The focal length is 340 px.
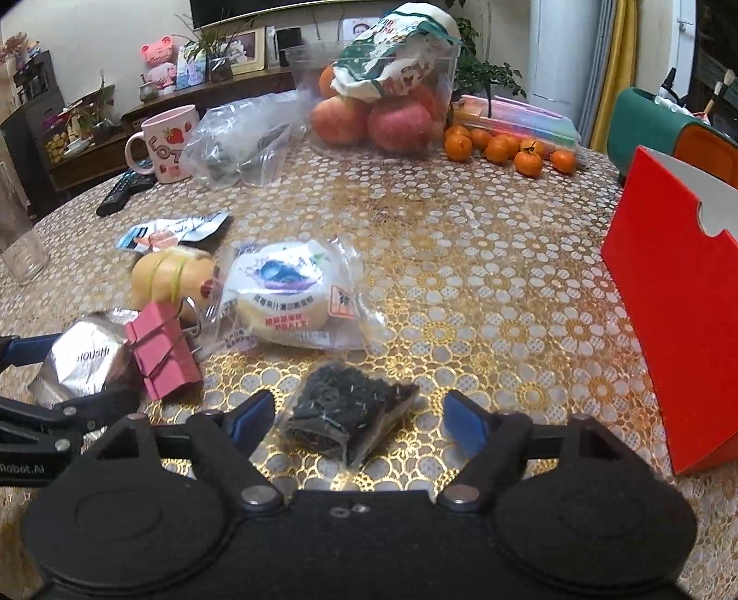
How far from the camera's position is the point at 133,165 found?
395 millimetres

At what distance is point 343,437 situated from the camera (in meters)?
0.141

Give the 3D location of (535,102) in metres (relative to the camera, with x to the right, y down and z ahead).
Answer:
(0.789, -0.972, 1.203)

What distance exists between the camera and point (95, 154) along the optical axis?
4.603 ft

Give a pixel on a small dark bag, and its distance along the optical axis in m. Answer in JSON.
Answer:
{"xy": [346, 416], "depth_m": 0.143}

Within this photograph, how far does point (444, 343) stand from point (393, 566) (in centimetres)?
16.6

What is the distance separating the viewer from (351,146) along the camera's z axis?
0.405 m

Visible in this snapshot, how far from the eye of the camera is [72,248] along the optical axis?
32.5 cm

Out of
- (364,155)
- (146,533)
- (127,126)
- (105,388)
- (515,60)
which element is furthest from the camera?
(127,126)

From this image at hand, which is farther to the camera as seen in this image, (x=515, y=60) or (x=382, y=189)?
(x=515, y=60)

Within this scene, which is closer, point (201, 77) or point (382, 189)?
point (382, 189)

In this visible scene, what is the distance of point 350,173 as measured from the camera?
363mm

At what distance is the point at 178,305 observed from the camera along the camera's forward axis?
192mm

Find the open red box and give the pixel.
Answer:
(674, 300)

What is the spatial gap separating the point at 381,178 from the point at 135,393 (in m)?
0.307

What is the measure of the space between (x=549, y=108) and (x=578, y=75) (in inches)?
9.11

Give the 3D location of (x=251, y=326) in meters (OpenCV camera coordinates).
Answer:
(-0.060, 0.006, 0.180)

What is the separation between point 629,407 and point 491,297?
12.1 cm

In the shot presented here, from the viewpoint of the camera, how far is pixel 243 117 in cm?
34.1
